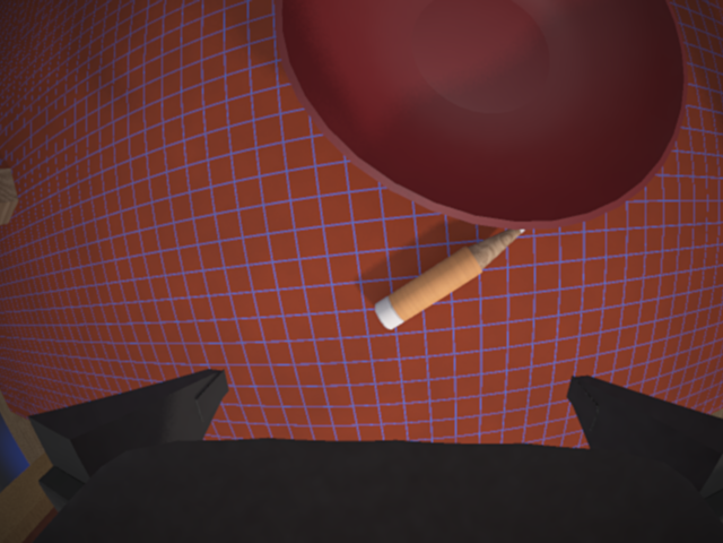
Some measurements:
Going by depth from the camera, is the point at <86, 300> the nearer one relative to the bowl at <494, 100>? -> nope
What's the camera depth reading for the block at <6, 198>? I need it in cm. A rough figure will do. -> about 20 cm
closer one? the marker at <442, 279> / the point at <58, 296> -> the marker at <442, 279>
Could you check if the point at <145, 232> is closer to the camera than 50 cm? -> yep
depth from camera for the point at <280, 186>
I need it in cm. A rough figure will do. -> about 18 cm
